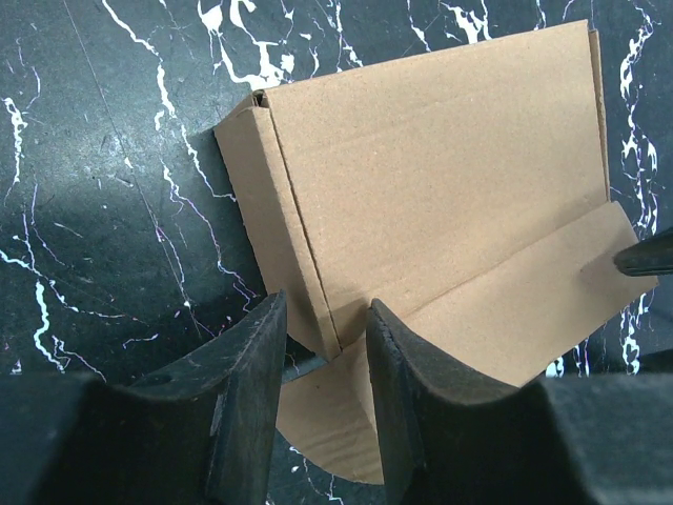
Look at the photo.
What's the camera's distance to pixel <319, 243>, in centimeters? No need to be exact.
14 centimeters.
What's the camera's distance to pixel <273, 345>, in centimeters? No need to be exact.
12 centimeters.
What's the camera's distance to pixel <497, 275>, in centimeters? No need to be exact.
18 centimeters.
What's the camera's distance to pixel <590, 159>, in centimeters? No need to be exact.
20 centimeters.
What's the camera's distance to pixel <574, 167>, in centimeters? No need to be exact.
20 centimeters.
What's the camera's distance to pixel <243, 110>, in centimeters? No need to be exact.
13 centimeters.
